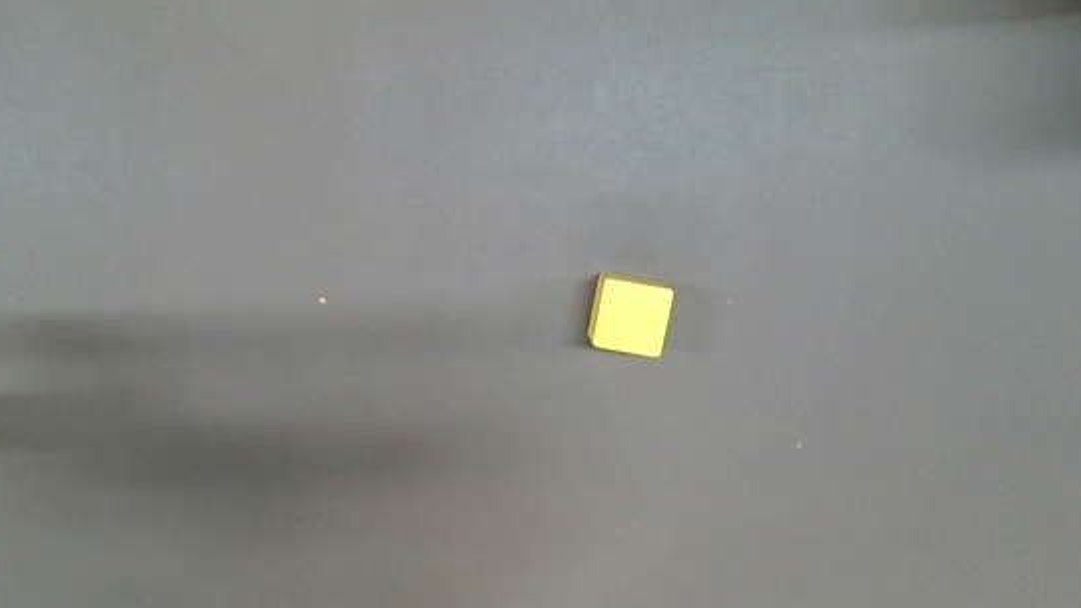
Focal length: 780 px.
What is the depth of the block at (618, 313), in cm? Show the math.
Actual span ≈ 5.6 cm
Edge pixels: (590, 308), (668, 324)
Span in pixels = √((668 − 590)² + (324 − 308)²) = 80 px
Distance from the camera = focal length × actual span ÷ span in pixels = 780 × 5.6 ÷ 80 = 54.6 cm
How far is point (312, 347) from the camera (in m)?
0.607
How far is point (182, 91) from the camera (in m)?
0.570
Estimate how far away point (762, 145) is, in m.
0.563
